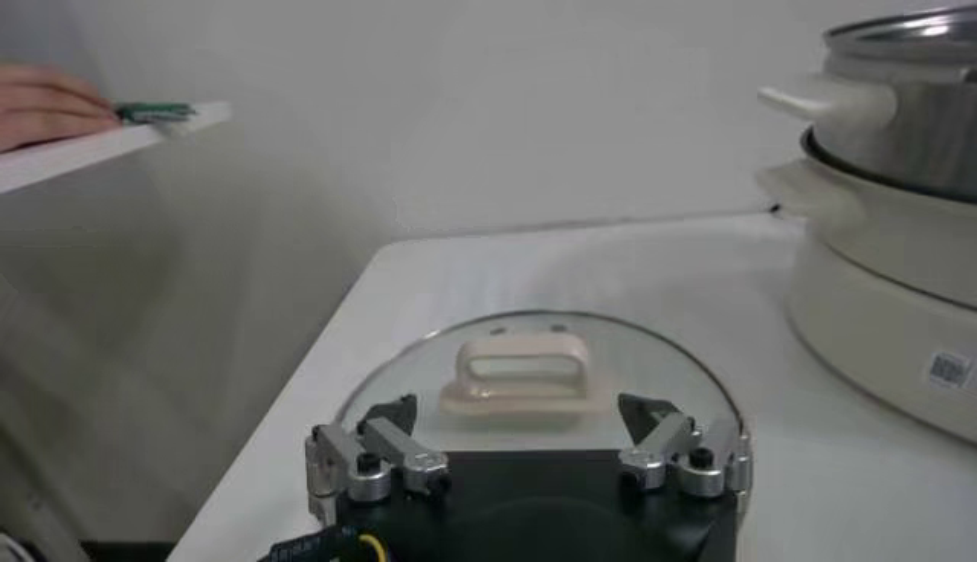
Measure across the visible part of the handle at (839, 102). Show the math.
True size ≈ 8.0 cm
Edges: (762, 88), (895, 113)
Size in pixels = sqrt((895 - 762)^2 + (113 - 88)^2) = 135 px
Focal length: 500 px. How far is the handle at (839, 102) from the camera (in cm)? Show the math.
Depth = focal length * true size / size in pixels = 500 * 8.0 / 135 = 29.6 cm
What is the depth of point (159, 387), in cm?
85.4
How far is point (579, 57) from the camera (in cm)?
55.9
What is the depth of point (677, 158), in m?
0.603
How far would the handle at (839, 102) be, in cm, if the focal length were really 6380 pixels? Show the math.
Depth = focal length * true size / size in pixels = 6380 * 8.0 / 135 = 378.1 cm
